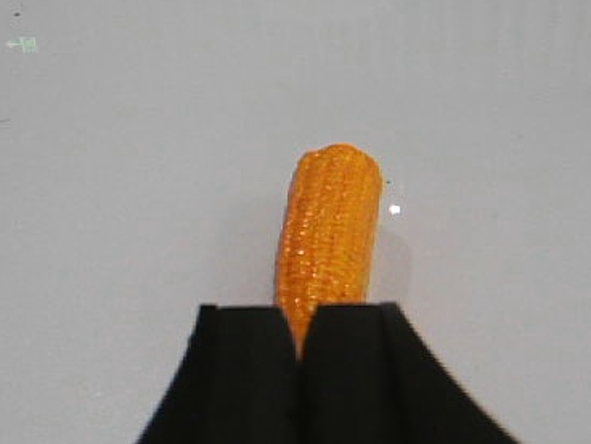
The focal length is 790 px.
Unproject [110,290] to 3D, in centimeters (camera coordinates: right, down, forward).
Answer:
(-9.1, 3.3, 39.2)

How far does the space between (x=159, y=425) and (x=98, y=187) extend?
0.391m

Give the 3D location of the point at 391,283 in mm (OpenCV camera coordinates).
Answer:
(45, 29, 380)

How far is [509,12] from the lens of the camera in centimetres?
64.0

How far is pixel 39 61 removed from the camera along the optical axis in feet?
2.058

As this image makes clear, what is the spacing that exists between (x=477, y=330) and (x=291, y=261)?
0.287 ft

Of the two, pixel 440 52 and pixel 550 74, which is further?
pixel 440 52

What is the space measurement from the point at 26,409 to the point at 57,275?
85 millimetres

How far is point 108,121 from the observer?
0.535 metres

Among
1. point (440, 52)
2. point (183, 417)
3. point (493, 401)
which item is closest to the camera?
point (183, 417)

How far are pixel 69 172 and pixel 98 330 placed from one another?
0.148 meters

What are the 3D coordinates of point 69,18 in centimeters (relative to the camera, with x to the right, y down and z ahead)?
(-20.5, -18.4, 70.5)

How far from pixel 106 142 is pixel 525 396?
31.1 cm

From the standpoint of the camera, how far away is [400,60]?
22.87 inches

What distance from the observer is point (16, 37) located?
2.222 feet

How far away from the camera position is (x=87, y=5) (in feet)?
2.392

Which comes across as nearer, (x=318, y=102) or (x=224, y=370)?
(x=224, y=370)

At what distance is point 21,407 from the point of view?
0.336 meters

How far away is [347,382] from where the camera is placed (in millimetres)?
100

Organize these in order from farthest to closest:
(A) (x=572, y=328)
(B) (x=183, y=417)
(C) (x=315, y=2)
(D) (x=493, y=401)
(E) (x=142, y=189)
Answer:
(C) (x=315, y=2) → (E) (x=142, y=189) → (A) (x=572, y=328) → (D) (x=493, y=401) → (B) (x=183, y=417)

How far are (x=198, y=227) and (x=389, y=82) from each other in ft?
0.649

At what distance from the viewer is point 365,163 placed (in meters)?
0.393
